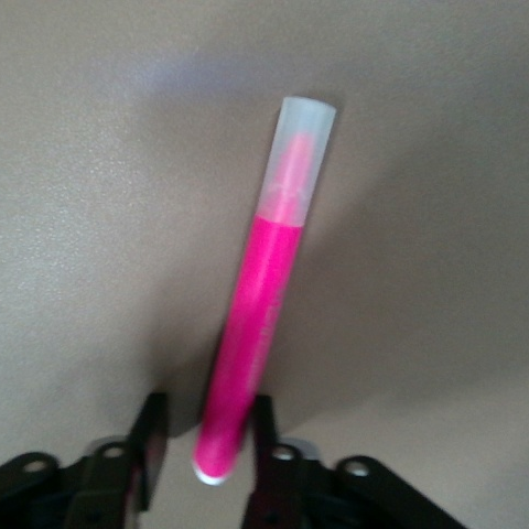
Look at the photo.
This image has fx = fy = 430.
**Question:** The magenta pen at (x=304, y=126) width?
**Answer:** 1.5 centimeters

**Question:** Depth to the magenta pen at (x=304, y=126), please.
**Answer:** 12.3 centimeters

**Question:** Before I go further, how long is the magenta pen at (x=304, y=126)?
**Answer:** 13.6 centimeters

